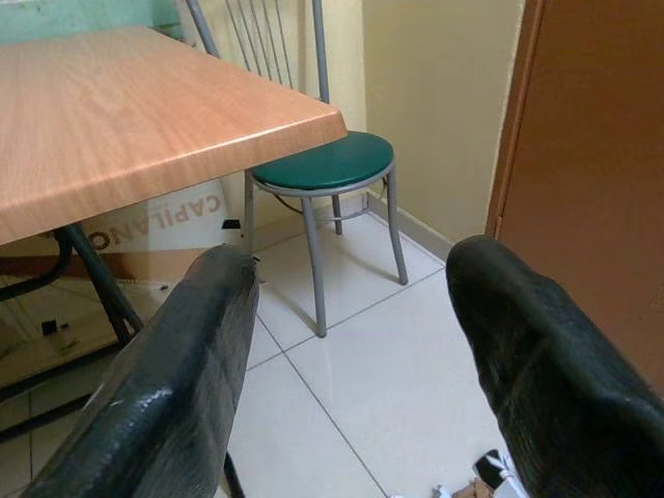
how far the point at [306, 83] from the point at [185, 353]
(a) 120.3 cm
(b) 79.2 cm
-> (a) 120.3 cm
How long would a straight line from the point at [216, 165] to the point at [494, 206] be?
(a) 85.3 cm
(b) 184.3 cm
(c) 125.4 cm
-> (a) 85.3 cm
distance from camera to the point at [494, 206]?
(a) 56.4 cm
(b) 100.7 cm
-> (b) 100.7 cm
